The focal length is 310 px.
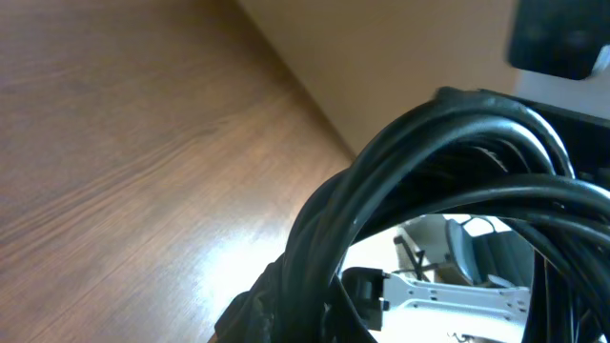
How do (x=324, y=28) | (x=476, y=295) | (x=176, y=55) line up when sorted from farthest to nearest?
(x=324, y=28) > (x=176, y=55) > (x=476, y=295)

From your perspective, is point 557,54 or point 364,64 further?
point 364,64

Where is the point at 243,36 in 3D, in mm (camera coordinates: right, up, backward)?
(-162, 353, -803)

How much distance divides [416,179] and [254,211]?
50.5cm

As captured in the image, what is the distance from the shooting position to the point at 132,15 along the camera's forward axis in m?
0.559

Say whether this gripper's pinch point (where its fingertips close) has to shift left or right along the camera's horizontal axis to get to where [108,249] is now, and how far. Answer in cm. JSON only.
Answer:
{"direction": "left", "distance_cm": 23.8}

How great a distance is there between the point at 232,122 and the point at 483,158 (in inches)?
23.12

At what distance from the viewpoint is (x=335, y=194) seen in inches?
3.07

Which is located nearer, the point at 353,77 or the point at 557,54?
the point at 557,54

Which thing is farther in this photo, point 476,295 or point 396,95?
point 396,95

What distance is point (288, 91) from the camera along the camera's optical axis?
2.765 feet

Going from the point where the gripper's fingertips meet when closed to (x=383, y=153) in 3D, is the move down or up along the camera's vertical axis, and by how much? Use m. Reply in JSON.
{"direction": "up", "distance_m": 0.038}

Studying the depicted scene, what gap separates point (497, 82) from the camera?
0.718 m

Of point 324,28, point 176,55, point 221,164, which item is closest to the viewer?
point 221,164

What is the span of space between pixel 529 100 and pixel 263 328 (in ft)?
0.617

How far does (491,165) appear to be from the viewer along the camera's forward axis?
86 mm

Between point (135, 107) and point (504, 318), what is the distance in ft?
1.969

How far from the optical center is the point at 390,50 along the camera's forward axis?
2.557ft

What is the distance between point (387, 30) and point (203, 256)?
66.6 cm

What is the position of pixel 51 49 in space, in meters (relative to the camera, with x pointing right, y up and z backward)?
(-0.355, 0.172, -0.428)

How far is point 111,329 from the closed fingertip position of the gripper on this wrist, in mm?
355

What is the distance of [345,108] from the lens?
905 millimetres

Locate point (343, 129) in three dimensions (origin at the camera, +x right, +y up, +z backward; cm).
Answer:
(11.4, 13.0, -93.8)

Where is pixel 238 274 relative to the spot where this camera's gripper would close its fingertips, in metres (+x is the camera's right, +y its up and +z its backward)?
(-0.105, -0.128, -0.391)

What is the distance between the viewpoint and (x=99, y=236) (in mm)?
370

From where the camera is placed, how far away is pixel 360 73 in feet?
2.751

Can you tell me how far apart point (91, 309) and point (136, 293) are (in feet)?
0.158
